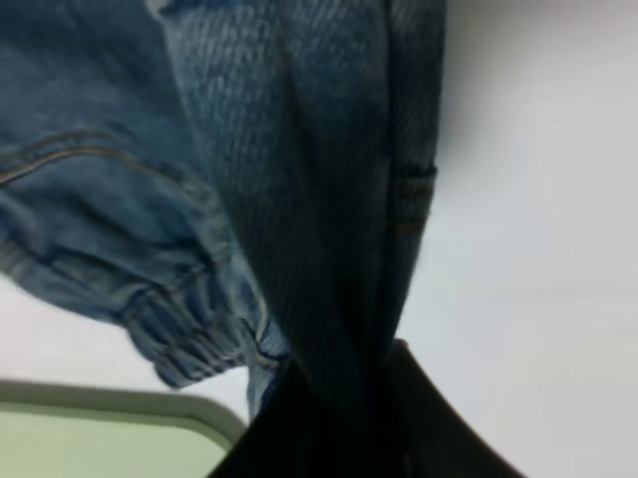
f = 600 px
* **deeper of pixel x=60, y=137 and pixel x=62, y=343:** pixel x=62, y=343
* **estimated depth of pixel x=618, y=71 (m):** 0.202
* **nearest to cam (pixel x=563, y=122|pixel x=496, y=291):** pixel x=563, y=122
